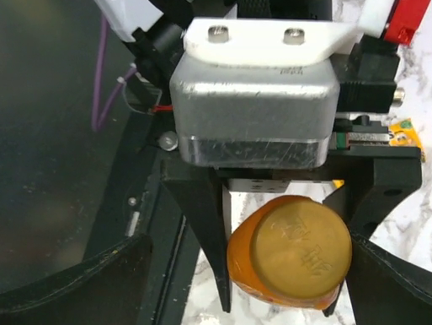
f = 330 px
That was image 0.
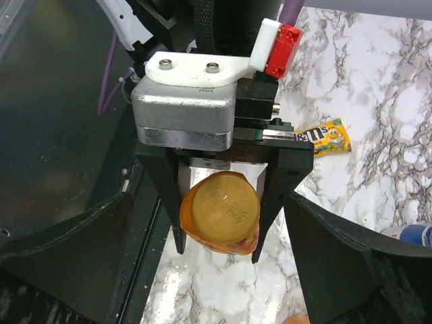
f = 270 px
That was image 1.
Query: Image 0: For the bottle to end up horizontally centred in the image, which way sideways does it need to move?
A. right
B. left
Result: B
